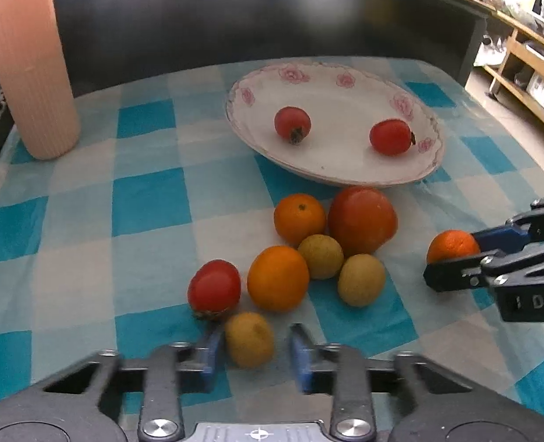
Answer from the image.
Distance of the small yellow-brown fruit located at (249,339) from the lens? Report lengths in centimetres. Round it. That's 14 centimetres.
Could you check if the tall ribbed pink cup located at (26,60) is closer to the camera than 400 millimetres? Yes
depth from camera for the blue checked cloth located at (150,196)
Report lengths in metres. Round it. The camera is 0.22 metres from the blue checked cloth located at (150,196).
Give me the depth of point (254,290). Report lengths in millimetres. Depth: 162 millimetres.
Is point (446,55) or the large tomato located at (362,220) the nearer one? That would be the large tomato located at (362,220).
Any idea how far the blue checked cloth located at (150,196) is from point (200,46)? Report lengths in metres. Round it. 0.20 metres
